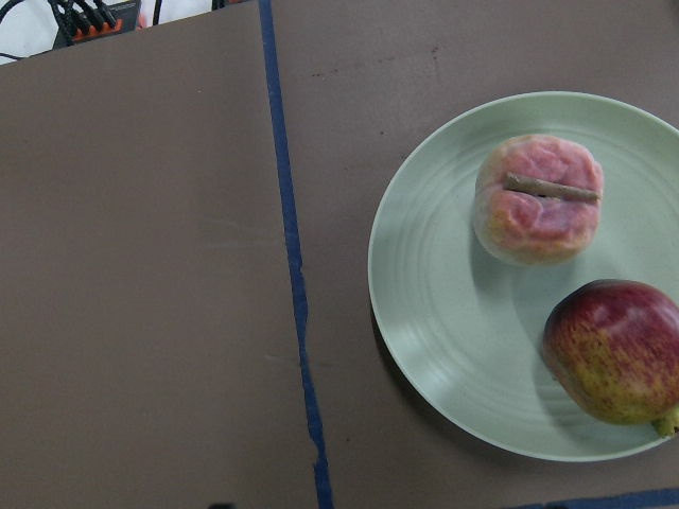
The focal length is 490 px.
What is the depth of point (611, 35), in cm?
35.0
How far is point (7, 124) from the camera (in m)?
0.420
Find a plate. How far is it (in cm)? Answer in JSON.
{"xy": [460, 315], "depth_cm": 32.3}
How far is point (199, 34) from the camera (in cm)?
40.7
